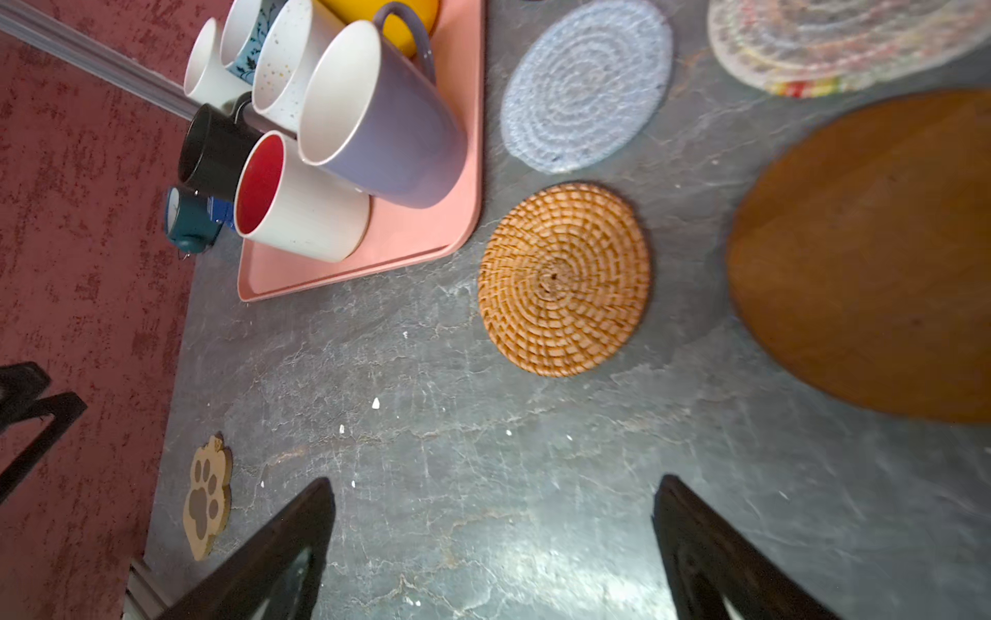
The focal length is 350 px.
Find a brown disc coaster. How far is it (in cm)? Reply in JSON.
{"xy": [565, 263], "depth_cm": 20.3}
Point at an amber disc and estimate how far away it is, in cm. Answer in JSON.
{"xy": [858, 252], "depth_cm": 13.0}
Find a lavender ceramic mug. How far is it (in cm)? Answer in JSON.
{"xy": [380, 130], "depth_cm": 20.4}
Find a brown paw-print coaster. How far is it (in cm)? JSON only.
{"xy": [208, 500], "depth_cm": 41.1}
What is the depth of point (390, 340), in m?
0.28
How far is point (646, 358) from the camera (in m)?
0.17
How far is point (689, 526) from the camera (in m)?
0.08
